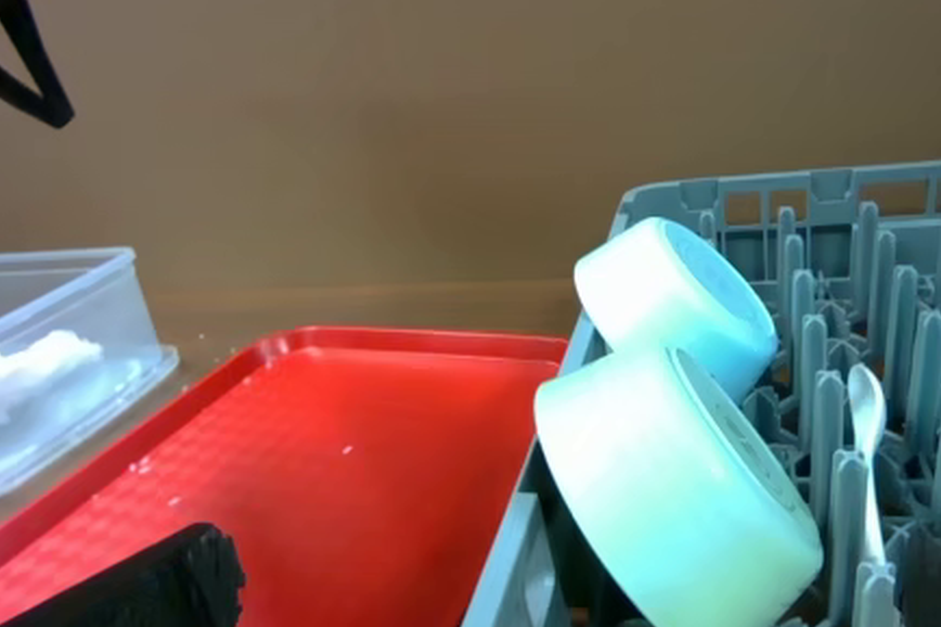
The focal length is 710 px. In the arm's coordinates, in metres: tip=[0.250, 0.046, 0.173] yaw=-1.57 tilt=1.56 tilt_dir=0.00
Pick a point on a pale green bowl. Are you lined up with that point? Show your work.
Pale green bowl: at (681, 500)
Spot straight below the gripper: below the picture
Offset right in the picture ≈ 0.023 m
Offset up in the picture ≈ 0.078 m
Picture right, in the arm's axes = (cos(yaw), sin(yaw)) = (cos(-1.57), sin(-1.57)) = (0.001, -1.000)
Picture up, in the arm's axes = (-sin(yaw), cos(yaw)) = (1.000, 0.001)
Move = offset right · picture right + offset up · picture up = 0.023 · (0.001, -1.000) + 0.078 · (1.000, 0.001) = (0.078, -0.023) m
Goal = tip + move = (0.250, 0.046) + (0.078, -0.023) = (0.328, 0.023) m
Length of the move = √(0.078² + (-0.023)²) = 0.081 m
Lined up (within 0.02 m)? 0.081 ≥ 0.02, so no
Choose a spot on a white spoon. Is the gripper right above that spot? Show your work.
White spoon: at (866, 424)
Spot straight below the gripper: below the picture
Offset right in the picture ≈ 0.124 m
Offset up in the picture ≈ 0.205 m
Picture right, in the arm's axes = (cos(yaw), sin(yaw)) = (cos(-1.57), sin(-1.57)) = (0.001, -1.000)
Picture up, in the arm's axes = (-sin(yaw), cos(yaw)) = (1.000, 0.001)
Move = offset right · picture right + offset up · picture up = 0.124 · (0.001, -1.000) + 0.205 · (1.000, 0.001) = (0.205, -0.124) m
Goal = tip + move = (0.250, 0.046) + (0.205, -0.124) = (0.455, -0.078) m
Length of the move = √(0.205² + (-0.124)²) = 0.240 m
Lined up (within 0.02 m)? 0.240 ≥ 0.02, so no
